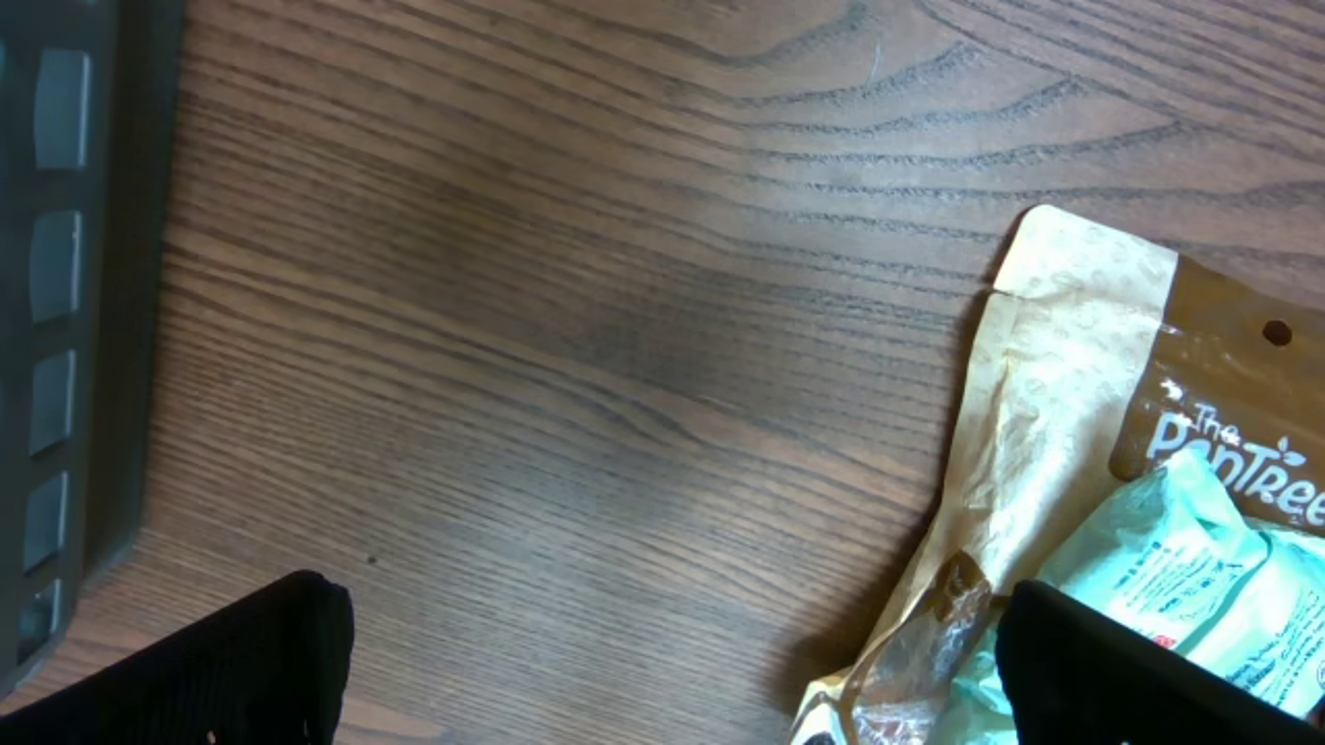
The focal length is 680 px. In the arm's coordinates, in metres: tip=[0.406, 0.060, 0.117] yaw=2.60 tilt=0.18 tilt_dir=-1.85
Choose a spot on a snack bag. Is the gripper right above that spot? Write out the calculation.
Snack bag: pixel (1143, 363)
Where the gripper would land: (680, 373)
Error right in the image ≈ 0.131 m
Error up in the image ≈ 0.011 m
Image right, in the arm's axes = (cos(yaw), sin(yaw)) = (cos(2.60), sin(2.60)) = (-0.857, 0.516)
Image up, in the arm's axes = (-sin(yaw), cos(yaw)) = (-0.516, -0.857)
Move = error right × image right + error up × image up = 0.131 × (-0.857, 0.516) + 0.011 × (-0.516, -0.857) = (-0.118, 0.058) m
New position = tip + move = (0.406, 0.060) + (-0.118, 0.058) = (0.288, 0.118) m
Length of the move = √((-0.118)² + 0.058²) = 0.131 m
Lined up (within 0.02 m)? 0.131 ≥ 0.02, so no
